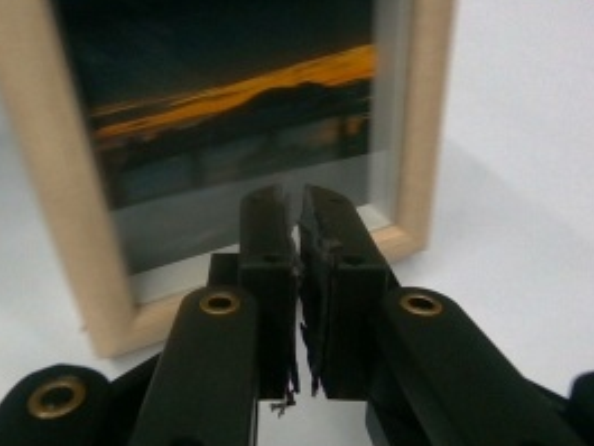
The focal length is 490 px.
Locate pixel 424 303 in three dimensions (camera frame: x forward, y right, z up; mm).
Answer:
(73, 18, -12)

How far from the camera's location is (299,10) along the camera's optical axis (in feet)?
0.412

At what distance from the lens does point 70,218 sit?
118 mm

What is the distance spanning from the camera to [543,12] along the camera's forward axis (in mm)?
314

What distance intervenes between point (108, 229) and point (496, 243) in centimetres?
14.8

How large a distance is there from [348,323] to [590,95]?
0.825ft

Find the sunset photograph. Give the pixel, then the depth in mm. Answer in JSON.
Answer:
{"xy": [229, 115], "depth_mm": 132}

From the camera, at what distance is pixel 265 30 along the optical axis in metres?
0.124

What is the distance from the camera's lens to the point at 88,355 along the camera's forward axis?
0.153m

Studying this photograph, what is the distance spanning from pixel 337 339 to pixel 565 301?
0.144m

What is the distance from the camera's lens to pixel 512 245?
0.660ft

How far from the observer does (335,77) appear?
5.53 inches

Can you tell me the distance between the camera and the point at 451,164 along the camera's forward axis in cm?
22.5

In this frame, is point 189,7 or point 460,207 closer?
point 189,7

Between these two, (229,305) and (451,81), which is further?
(451,81)

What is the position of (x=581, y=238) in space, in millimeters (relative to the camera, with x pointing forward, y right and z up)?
(208, 113, -6)

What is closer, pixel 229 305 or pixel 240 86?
pixel 229 305

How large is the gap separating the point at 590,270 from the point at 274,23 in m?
0.155
